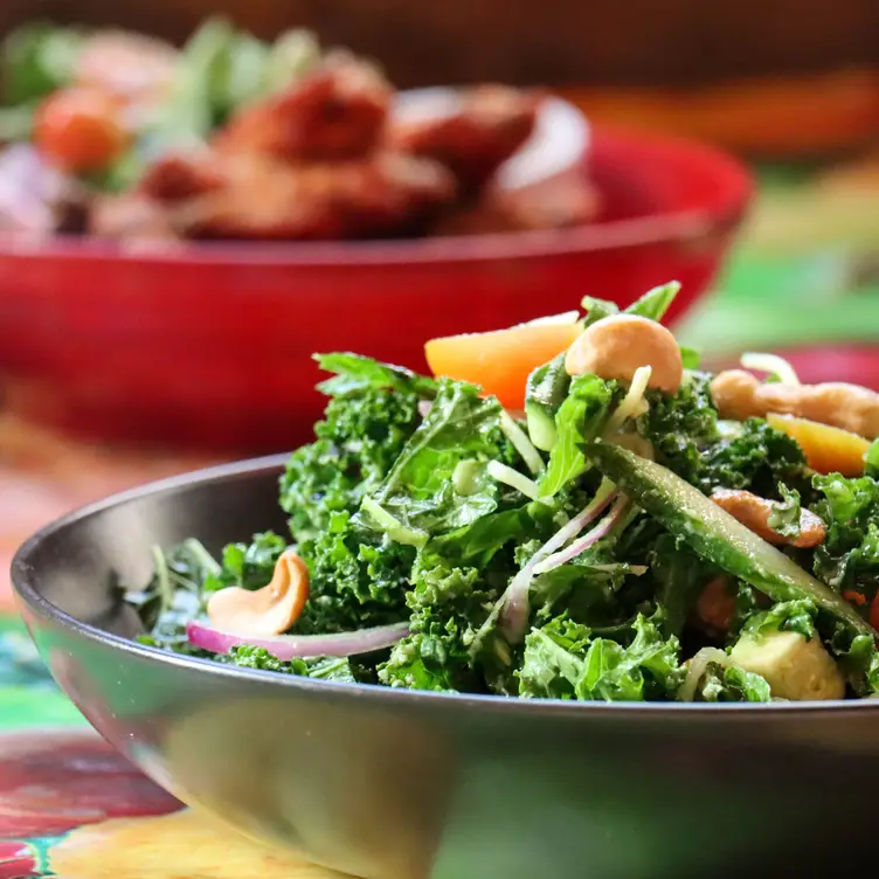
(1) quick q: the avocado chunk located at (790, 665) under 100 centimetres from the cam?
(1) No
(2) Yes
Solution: (2)
